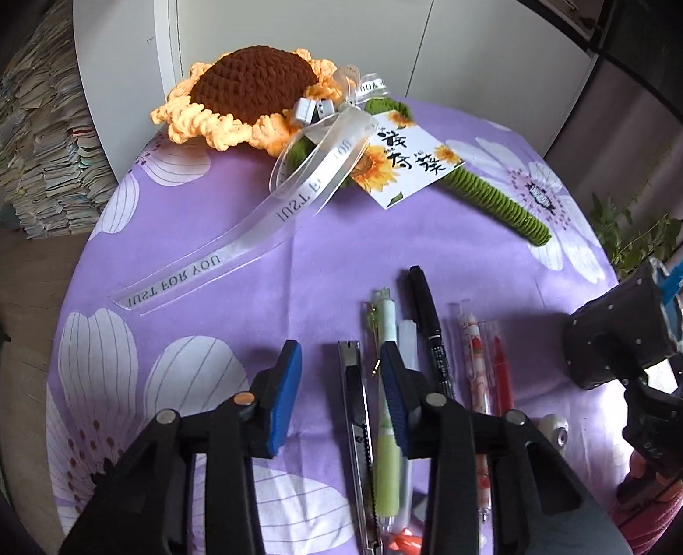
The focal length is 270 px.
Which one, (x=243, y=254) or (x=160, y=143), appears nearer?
(x=243, y=254)

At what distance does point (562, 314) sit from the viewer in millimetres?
170

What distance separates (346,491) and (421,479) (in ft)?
0.13

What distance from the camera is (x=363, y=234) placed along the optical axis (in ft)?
0.59

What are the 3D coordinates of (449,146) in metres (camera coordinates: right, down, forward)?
(0.128, -0.157, 0.275)

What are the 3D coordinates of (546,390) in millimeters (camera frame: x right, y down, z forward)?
(143, 78, 134)

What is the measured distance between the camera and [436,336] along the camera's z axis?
5.52 inches

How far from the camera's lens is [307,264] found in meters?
0.16

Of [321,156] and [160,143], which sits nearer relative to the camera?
[321,156]

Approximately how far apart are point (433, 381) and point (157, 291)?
170 millimetres

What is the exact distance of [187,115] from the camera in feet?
0.56

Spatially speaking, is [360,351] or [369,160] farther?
[369,160]

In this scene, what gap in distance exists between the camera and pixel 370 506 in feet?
0.30

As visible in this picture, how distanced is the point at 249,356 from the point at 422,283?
10.7 centimetres

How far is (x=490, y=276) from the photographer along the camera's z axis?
0.18 meters

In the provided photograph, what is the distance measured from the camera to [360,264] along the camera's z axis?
168 mm
